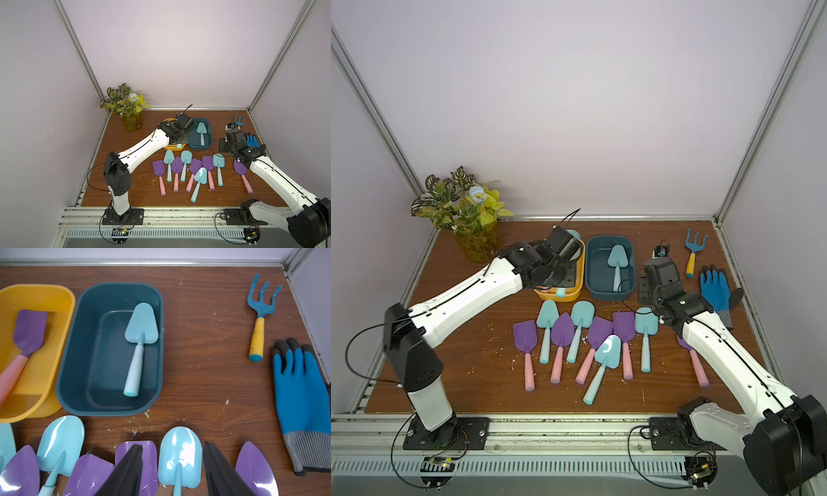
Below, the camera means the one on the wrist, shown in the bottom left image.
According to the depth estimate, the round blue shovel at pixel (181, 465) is 236mm from the camera.
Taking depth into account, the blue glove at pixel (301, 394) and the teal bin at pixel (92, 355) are 440mm apart.
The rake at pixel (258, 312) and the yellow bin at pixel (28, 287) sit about 518mm from each other.
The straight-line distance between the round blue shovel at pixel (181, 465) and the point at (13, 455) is 285mm.
